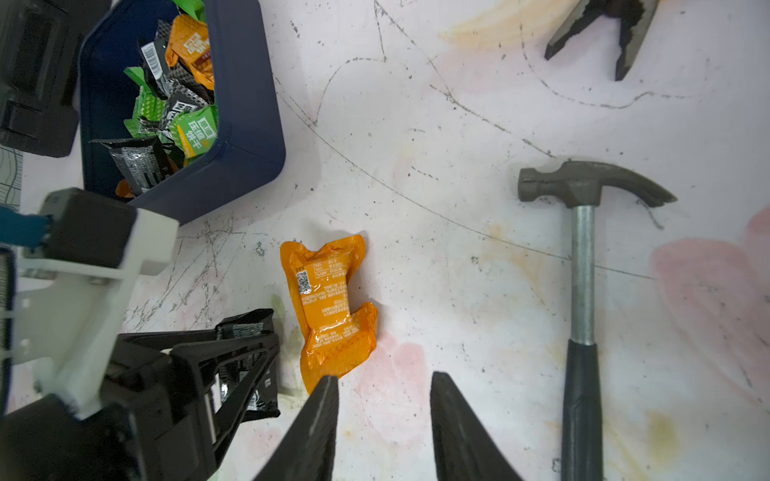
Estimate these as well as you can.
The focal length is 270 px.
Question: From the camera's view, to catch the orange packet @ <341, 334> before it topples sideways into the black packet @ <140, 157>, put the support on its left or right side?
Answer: left

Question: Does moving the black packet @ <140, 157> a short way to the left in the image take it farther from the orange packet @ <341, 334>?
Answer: yes

